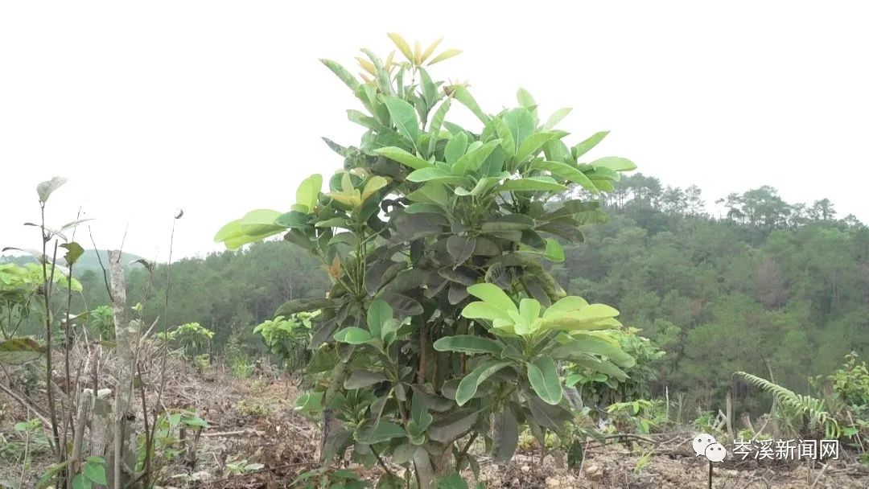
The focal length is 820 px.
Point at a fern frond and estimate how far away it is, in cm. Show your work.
Pixel: (797, 404)
Endpoints: (737, 371), (840, 433)
Apparent span = √((840 - 737)² + (433 - 371)²) = 120 px
Real span ≈ 54.7 cm
Depth = focal length · real span / apparent span = 820 · 54.7 / 120 = 373.8 cm
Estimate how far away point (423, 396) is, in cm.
203.2
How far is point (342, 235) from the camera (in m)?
2.05
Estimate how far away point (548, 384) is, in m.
1.87
